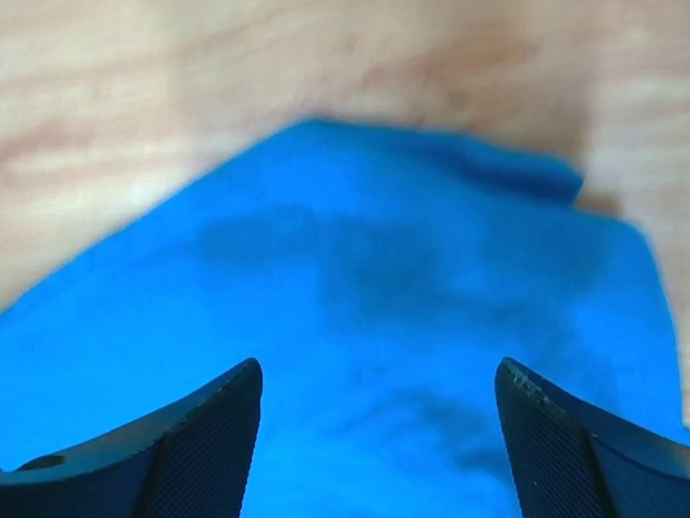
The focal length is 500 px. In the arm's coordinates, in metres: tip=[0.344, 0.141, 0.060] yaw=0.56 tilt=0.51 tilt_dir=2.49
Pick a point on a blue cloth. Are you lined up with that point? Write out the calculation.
Blue cloth: at (376, 260)
Where the gripper would land: (399, 326)
Gap right in the picture: about -0.008 m
Gap up in the picture: about 0.024 m
Picture right, in the arm's axes = (cos(yaw), sin(yaw)) = (cos(0.56), sin(0.56)) = (0.847, 0.531)
Picture up, in the arm's axes = (-sin(yaw), cos(yaw)) = (-0.531, 0.847)
Move = gap right * picture right + gap up * picture up = -0.008 * (0.847, 0.531) + 0.024 * (-0.531, 0.847) = (-0.020, 0.016) m
Target = tip + move = (0.344, 0.141) + (-0.020, 0.016) = (0.324, 0.157) m
Distance to move = sqrt((-0.020)^2 + 0.016^2) = 0.026 m
Lined up (within 0.02 m)? 0.026 >= 0.02, so no
